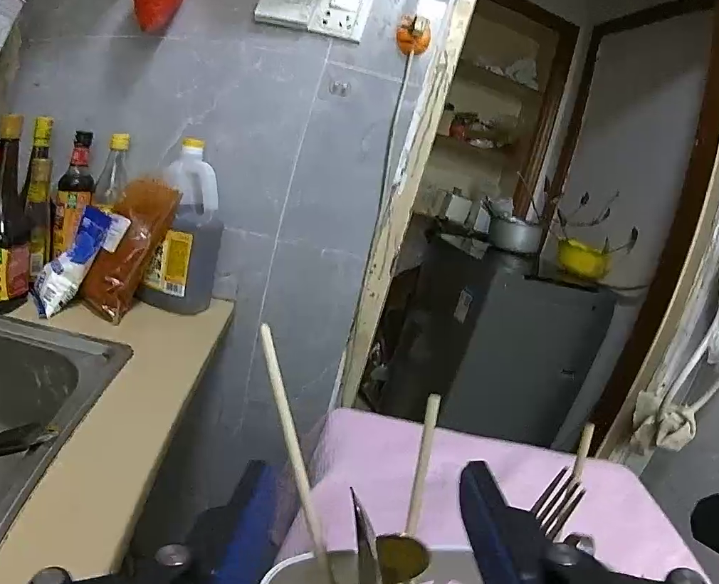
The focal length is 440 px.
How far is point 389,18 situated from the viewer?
0.60 m

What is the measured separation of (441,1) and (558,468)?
28.46 inches

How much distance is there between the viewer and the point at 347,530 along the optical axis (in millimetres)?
311

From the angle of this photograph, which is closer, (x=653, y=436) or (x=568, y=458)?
(x=568, y=458)

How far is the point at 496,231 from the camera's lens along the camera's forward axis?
1.47 metres

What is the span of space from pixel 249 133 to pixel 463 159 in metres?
1.57

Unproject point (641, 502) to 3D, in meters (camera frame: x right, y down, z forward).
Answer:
(0.384, 0.268, 0.450)

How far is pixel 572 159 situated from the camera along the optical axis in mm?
1715

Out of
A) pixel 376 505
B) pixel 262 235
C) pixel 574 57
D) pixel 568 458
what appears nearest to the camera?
pixel 376 505

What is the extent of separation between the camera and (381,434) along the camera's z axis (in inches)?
18.16

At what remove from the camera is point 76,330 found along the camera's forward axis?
47.8 centimetres

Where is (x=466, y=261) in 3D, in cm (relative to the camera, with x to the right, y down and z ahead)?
(31.7, -9.7, 128.2)

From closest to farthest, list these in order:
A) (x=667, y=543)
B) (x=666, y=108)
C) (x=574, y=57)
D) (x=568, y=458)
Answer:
(x=667, y=543)
(x=568, y=458)
(x=666, y=108)
(x=574, y=57)

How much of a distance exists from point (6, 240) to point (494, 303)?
1.09 metres

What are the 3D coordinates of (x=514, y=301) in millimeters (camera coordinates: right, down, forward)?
(422, 19, 1149)

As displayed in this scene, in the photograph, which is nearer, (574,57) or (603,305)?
(603,305)

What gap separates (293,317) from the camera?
2.405 ft

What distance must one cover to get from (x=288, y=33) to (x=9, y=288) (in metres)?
0.54

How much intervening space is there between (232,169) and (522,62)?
1.77 m

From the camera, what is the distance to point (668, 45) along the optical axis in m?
1.11

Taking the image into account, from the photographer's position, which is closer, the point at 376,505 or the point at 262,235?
the point at 376,505

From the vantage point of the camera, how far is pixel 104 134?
0.60m

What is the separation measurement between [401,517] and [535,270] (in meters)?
1.16
